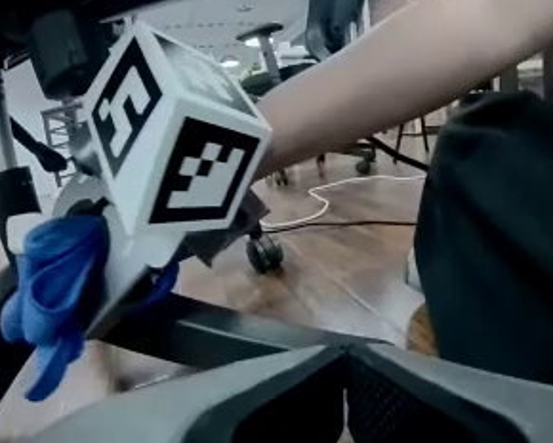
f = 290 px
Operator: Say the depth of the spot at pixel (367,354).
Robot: 9.7 centimeters
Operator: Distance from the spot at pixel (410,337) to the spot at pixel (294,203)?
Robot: 63.1 centimeters
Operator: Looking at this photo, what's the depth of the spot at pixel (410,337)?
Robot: 29.1 centimeters
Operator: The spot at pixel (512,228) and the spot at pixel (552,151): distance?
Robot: 7.9 centimeters
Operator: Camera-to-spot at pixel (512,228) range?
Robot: 17.5 centimeters
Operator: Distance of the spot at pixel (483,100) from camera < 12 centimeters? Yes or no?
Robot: no
